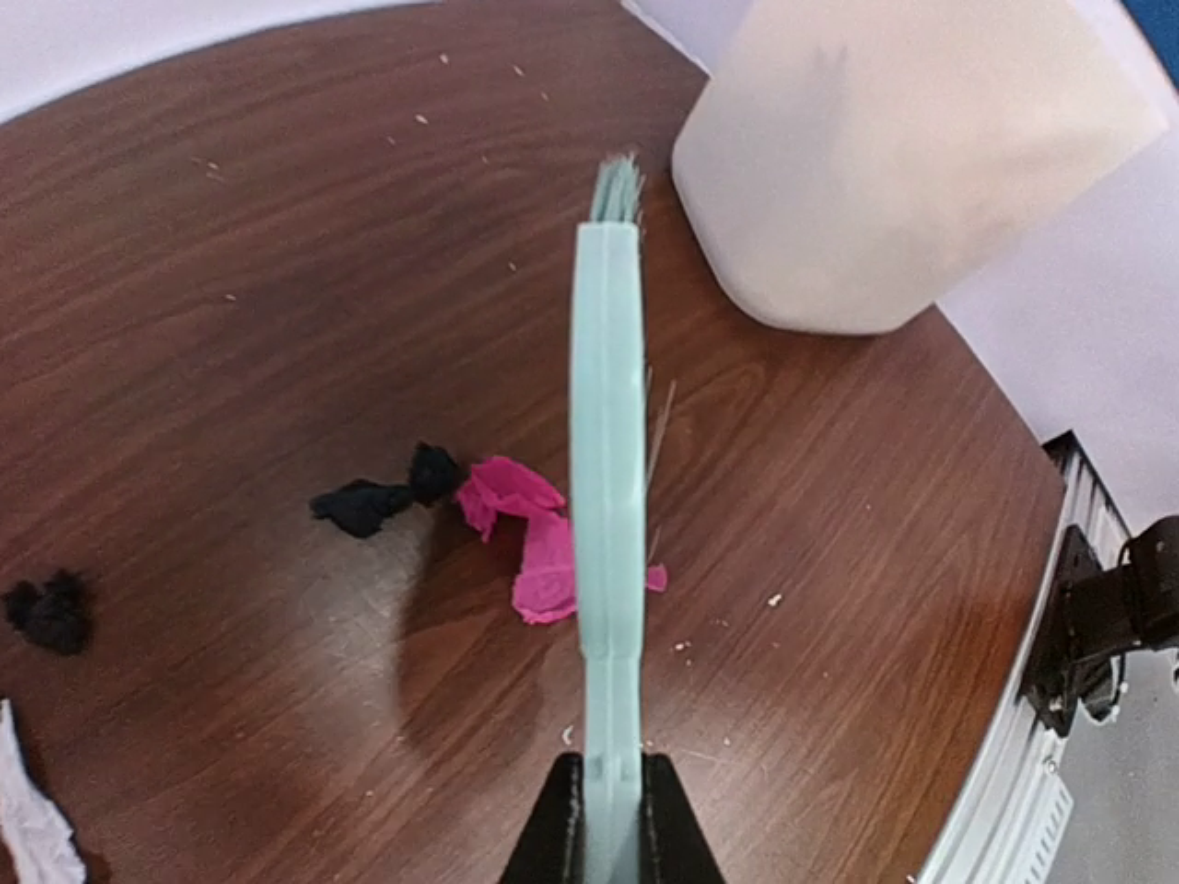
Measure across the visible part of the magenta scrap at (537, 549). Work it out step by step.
Real span ≈ 7.3 cm
Edge pixels: (489, 459), (571, 613)
Span in the image = √((571 - 489)² + (613 - 459)²) = 174 px
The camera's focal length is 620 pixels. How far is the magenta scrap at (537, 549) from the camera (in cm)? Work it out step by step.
Distance = focal length × real span / span in the image = 620 × 7.3 / 174 = 26.0 cm
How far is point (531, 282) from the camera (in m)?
0.324
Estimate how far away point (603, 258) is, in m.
0.093
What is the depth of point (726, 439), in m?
0.330
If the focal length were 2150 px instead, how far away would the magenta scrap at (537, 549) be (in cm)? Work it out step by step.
Distance = focal length × real span / span in the image = 2150 × 7.3 / 174 = 90.2 cm
